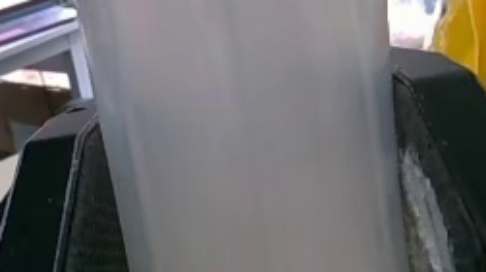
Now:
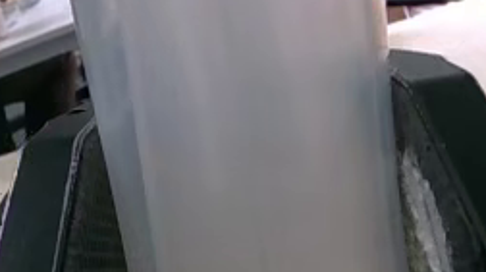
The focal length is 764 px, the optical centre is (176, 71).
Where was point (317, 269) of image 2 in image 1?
moved
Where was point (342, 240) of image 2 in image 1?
moved
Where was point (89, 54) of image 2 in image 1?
moved
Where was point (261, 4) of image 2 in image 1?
moved
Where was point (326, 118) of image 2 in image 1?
moved
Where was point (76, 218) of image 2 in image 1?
on the gripper
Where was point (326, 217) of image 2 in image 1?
moved
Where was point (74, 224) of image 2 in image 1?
on the gripper
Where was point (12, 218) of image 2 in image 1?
on the gripper
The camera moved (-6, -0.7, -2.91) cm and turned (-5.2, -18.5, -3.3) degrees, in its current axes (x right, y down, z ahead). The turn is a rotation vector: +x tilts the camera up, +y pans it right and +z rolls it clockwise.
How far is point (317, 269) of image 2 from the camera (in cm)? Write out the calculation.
Match in image 1: it moved, so can't triangulate
Depth by eye ≈ 7.9 cm
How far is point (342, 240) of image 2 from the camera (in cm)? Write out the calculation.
Match in image 1: it moved, so can't triangulate
Depth by eye ≈ 7.8 cm
